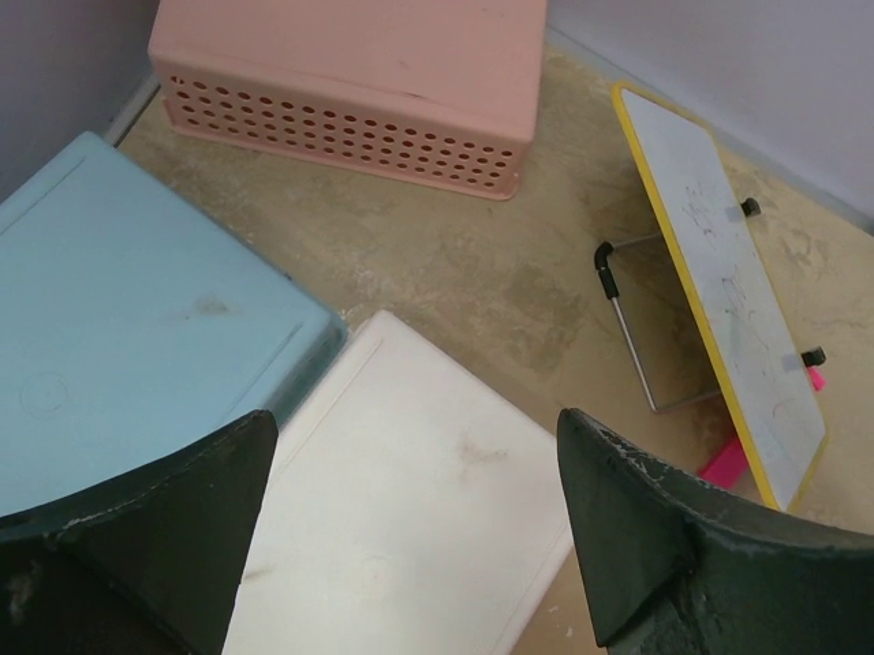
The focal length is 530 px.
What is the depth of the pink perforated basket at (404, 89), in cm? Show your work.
True span ≈ 26.9 cm
Opposite edges: (165, 98), (536, 98)
Apparent span = 536 − 165 = 371 px
Depth = focal length × true span / apparent span = 530 × 26.9 / 371 = 38.4 cm
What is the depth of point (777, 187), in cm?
53.1
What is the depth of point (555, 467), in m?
0.344
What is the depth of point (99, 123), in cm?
42.4
